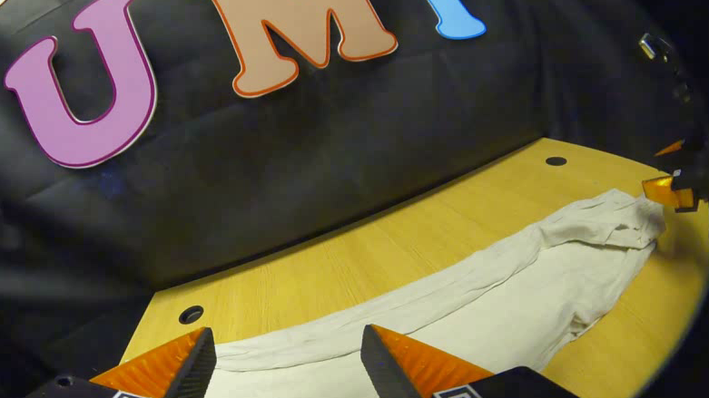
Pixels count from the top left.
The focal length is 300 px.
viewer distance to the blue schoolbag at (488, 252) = not found
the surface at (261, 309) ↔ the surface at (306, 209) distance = 8.8 inches
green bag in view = false
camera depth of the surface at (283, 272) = 19.0 inches
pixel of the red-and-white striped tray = no red-and-white striped tray visible
